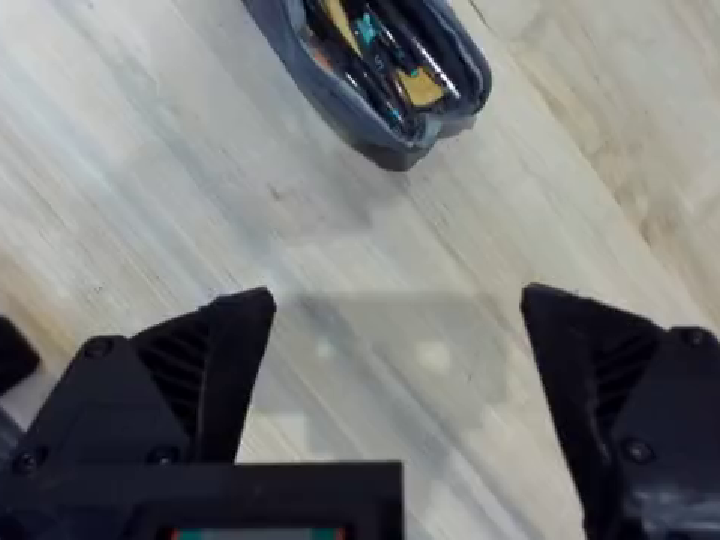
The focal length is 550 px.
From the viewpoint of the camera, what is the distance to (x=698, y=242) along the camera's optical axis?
1.435ft

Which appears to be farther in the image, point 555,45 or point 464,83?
point 555,45

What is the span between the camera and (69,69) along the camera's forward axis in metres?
0.394

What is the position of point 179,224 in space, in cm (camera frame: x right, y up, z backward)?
(-12.9, 3.3, -40.3)

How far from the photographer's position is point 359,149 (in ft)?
1.351

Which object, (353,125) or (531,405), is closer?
(353,125)

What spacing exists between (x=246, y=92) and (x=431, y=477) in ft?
1.057

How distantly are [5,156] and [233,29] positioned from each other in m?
0.180

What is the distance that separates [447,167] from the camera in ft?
1.372

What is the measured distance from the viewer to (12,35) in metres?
0.390

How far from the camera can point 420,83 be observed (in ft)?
1.255

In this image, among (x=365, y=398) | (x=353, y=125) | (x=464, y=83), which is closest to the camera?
(x=464, y=83)

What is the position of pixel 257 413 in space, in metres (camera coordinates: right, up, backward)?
(-0.075, -0.106, -0.411)

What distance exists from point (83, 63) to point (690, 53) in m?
0.468

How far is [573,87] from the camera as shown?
425 millimetres

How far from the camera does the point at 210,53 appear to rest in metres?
0.401

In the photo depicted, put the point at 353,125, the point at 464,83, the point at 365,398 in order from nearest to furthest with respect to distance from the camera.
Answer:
the point at 464,83 < the point at 353,125 < the point at 365,398

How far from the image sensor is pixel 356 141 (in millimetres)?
411

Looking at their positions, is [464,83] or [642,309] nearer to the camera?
[464,83]

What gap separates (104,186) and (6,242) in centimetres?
7.5

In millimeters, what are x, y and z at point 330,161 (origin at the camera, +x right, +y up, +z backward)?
(-21, 81, -411)

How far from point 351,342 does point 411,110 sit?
17.5 cm

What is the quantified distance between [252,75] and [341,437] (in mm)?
276
